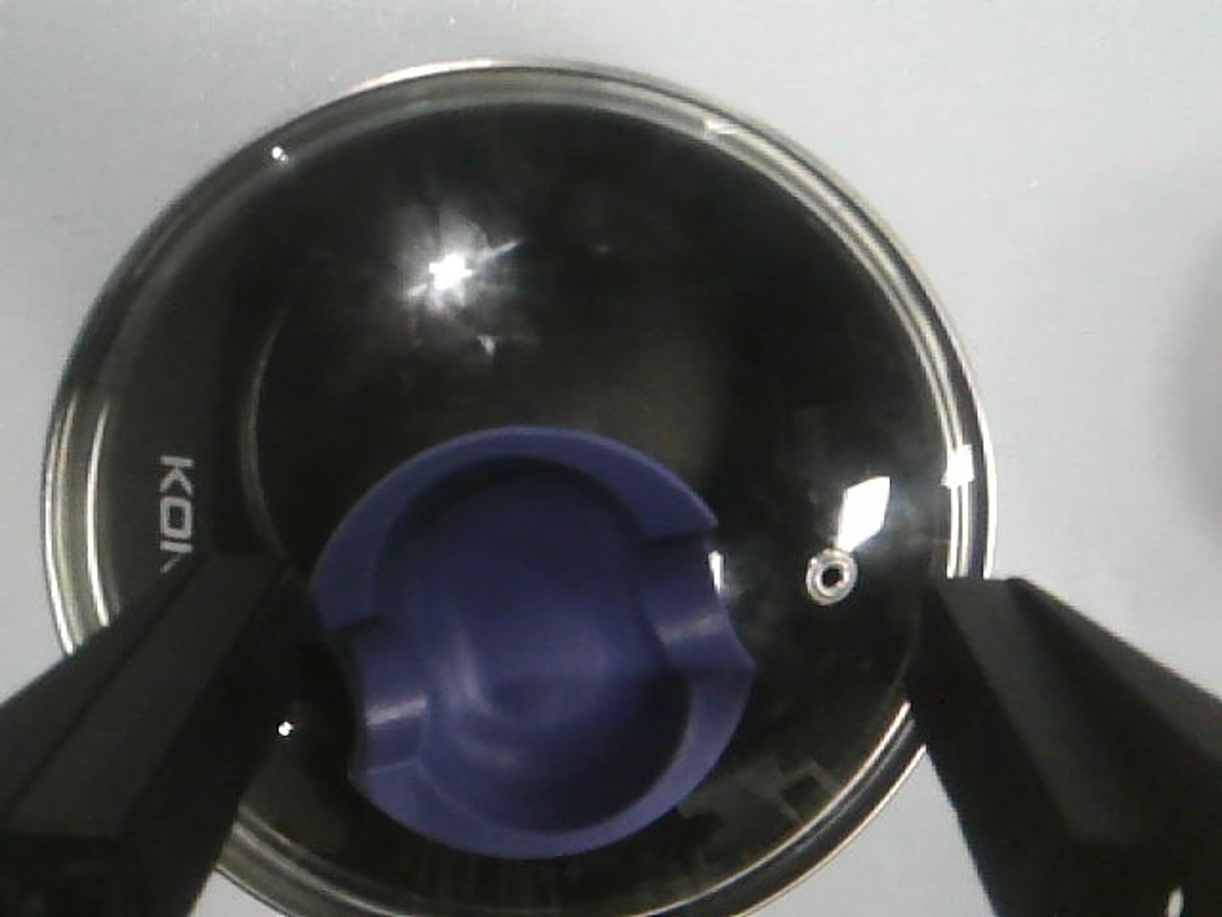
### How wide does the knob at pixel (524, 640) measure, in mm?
My estimate is 51 millimeters.

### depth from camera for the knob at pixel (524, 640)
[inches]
Somewhere near 5.1 inches.

